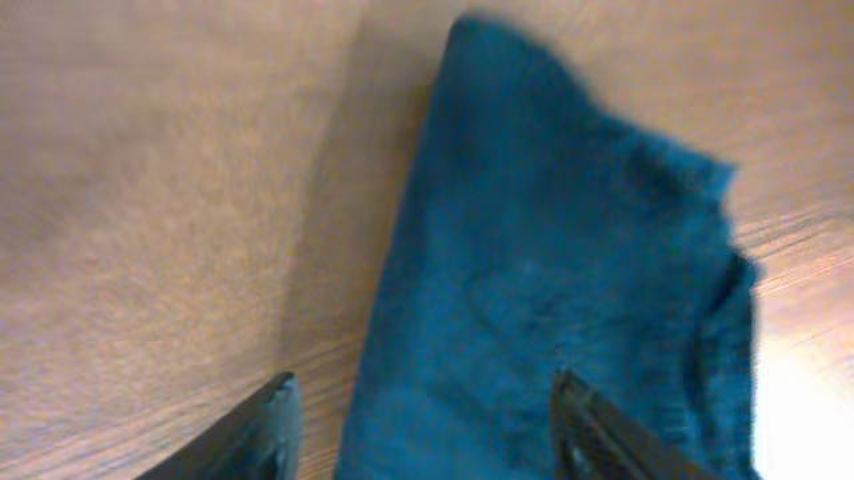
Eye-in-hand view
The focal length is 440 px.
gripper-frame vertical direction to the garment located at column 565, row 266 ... down
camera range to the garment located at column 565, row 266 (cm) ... 27
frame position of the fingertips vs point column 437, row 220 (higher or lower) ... lower
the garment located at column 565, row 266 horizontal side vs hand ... right
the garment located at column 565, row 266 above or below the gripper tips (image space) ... above
